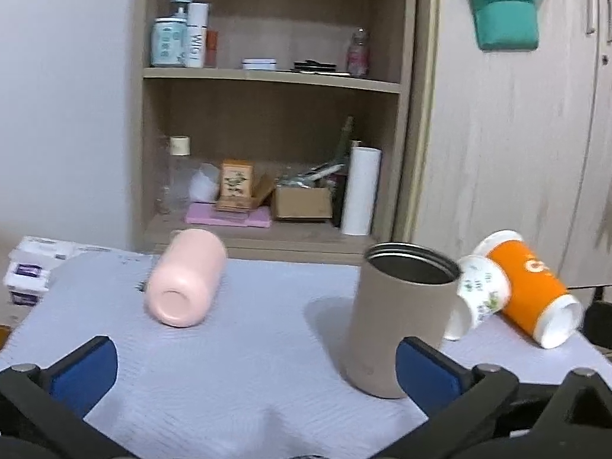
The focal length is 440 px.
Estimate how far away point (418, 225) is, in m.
0.747
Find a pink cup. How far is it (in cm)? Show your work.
Position in the image: (185, 279)
Edge pixels: (158, 263), (215, 292)
Apparent size = sqrt((215 - 158)^2 + (292 - 263)^2) = 64 px
Physical size ≈ 5.6 cm
Distance from the camera = focal length * physical size / apparent size = 440 * 5.6 / 64 = 38.5 cm
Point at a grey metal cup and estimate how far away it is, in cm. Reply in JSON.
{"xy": [405, 295], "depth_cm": 27.4}
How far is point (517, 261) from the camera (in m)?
0.415
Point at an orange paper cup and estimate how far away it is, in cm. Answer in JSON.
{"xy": [541, 306], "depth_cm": 36.8}
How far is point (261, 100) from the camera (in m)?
0.994
